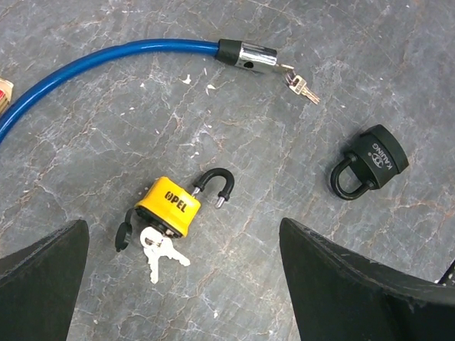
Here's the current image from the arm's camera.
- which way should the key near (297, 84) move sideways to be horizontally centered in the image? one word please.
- Left
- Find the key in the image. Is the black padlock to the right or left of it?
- Right
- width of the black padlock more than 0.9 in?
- Yes
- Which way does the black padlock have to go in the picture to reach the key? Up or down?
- Up
